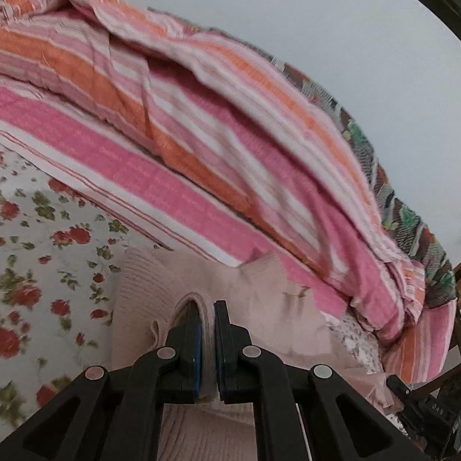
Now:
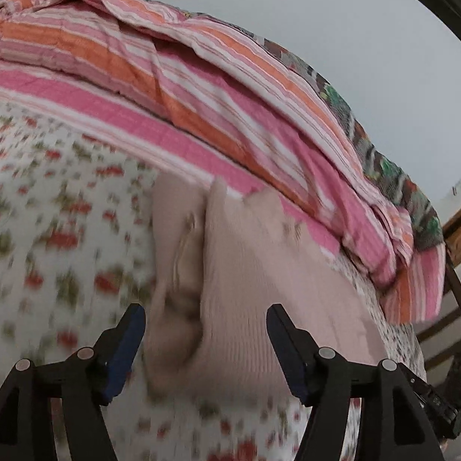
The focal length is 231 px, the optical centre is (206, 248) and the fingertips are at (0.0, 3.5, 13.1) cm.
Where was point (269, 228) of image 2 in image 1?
[268, 297]
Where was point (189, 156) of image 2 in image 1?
[179, 209]
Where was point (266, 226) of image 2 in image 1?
[264, 295]
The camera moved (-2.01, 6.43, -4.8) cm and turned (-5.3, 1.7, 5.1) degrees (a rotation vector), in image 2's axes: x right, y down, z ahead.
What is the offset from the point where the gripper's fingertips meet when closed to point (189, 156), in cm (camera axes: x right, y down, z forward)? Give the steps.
Match in image 1: (179, 209)
Lens distortion: too large to triangulate
Depth: about 30.7 cm
Right of the camera: about -2.4 cm
Down from the camera: about -13.0 cm
Offset = (right, down, depth) - fingertips = (-2.4, -13.0, 30.7) - (0.0, 3.5, 13.1) = (-2.4, -16.5, 17.6) cm
If I closed now, would that point be between the fingertips? no
